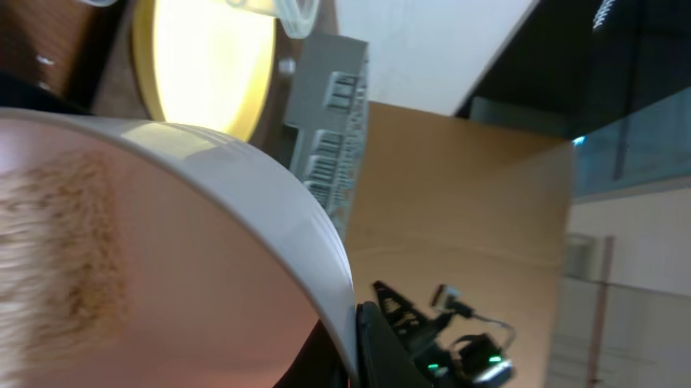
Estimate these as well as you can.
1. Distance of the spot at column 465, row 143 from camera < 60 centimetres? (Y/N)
N
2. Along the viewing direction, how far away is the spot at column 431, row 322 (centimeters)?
about 49.8 centimetres
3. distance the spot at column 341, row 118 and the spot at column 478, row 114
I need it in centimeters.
about 84.0 centimetres
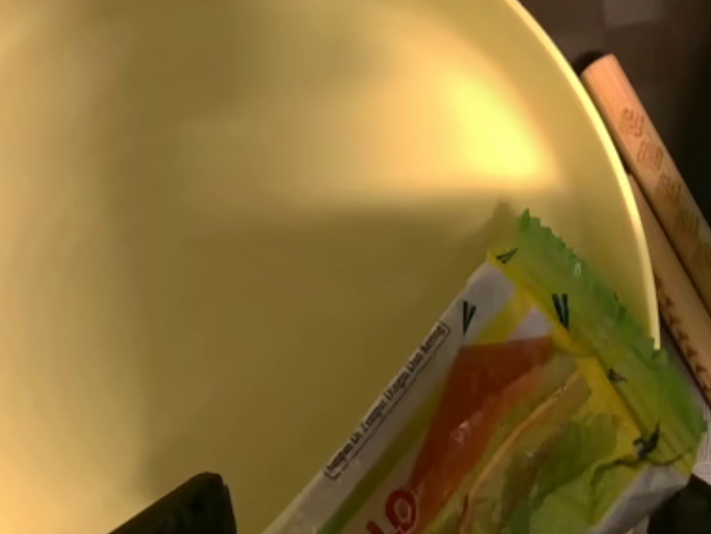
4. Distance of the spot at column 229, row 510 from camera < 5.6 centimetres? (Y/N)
N
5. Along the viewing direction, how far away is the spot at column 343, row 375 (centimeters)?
about 13.3 centimetres
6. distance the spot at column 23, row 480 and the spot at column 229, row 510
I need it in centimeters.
about 8.0 centimetres
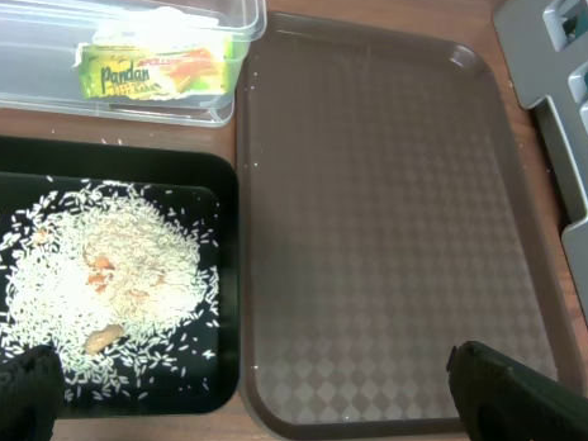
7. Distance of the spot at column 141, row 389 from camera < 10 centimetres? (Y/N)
N
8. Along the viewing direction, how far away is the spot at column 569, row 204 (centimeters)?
about 44.8 centimetres
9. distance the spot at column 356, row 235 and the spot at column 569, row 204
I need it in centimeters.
about 24.0 centimetres
